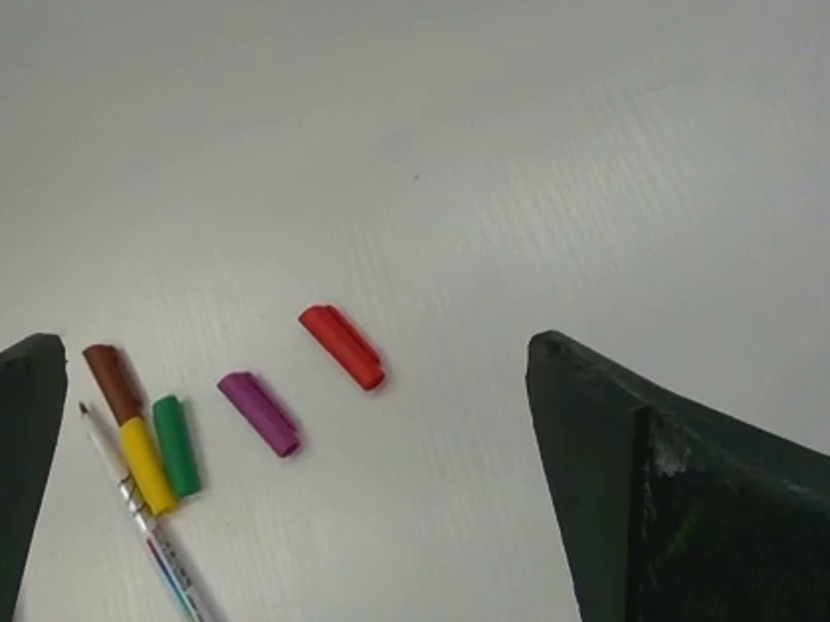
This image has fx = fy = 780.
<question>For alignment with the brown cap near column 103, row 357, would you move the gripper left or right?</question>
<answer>Left.</answer>
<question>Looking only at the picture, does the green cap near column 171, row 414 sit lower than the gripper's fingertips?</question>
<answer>Yes.</answer>
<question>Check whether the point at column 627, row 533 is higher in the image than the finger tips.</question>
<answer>No.</answer>
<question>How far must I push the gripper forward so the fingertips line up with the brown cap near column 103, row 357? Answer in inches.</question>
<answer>4.2 in.</answer>
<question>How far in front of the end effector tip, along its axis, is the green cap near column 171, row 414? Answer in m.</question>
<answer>0.079 m.</answer>
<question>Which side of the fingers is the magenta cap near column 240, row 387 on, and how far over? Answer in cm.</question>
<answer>Left: 2.4 cm.</answer>
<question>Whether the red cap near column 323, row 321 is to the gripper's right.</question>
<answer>Yes.</answer>
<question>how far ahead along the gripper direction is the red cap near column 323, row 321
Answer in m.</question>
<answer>0.101 m.</answer>
